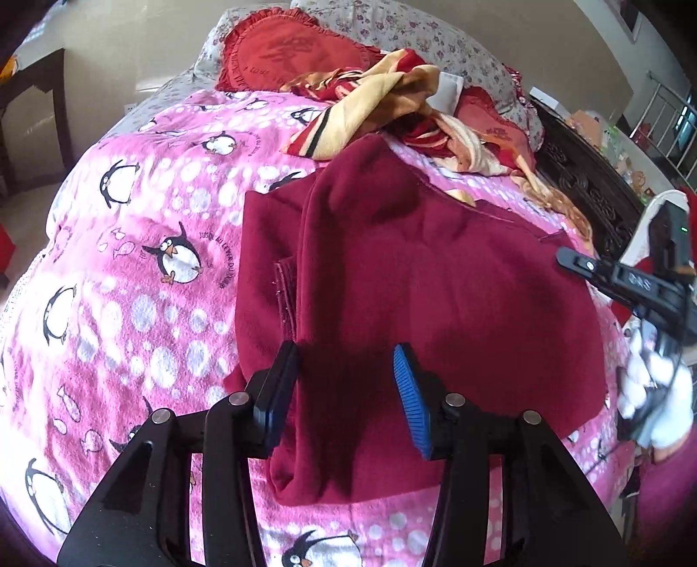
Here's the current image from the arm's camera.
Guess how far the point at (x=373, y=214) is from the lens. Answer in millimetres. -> 187 mm
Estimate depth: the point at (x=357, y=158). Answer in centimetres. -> 17.4 cm
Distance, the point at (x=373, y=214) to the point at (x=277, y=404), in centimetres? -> 14.6 cm
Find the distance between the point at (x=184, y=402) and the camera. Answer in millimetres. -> 128 mm
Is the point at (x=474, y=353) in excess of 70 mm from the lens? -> yes
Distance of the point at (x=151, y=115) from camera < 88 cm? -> yes
